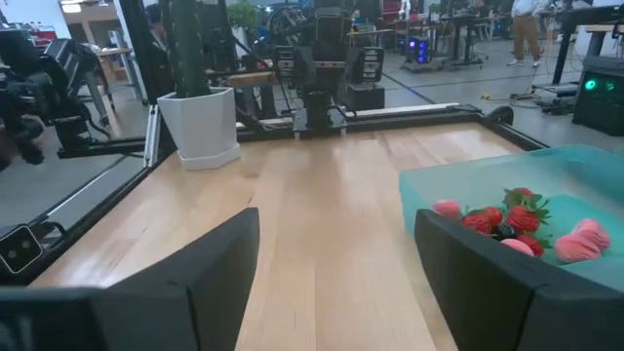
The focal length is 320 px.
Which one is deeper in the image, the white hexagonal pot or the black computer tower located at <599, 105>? For the black computer tower located at <599, 105> versus the white hexagonal pot, the deeper object is the black computer tower.
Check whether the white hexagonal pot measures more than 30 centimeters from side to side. No.
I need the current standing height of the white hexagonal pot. The white hexagonal pot stands 13.3 centimeters high.
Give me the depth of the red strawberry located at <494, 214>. By my estimate, the red strawberry located at <494, 214> is 30.9 centimeters from the camera.
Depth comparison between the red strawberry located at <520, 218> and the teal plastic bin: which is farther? Ranking the red strawberry located at <520, 218> and the teal plastic bin by depth, the farther comes out as the teal plastic bin.
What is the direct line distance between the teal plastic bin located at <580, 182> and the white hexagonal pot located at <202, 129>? In the real scene, the teal plastic bin located at <580, 182> and the white hexagonal pot located at <202, 129> are separated by 58.4 centimeters, point to point.
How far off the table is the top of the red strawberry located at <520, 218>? Measured up from the table, the highest point of the red strawberry located at <520, 218> is at 5.9 centimeters.
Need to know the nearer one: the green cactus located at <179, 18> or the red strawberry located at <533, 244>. Of the green cactus located at <179, 18> and the red strawberry located at <533, 244>, the one in front from the camera's view is the red strawberry.
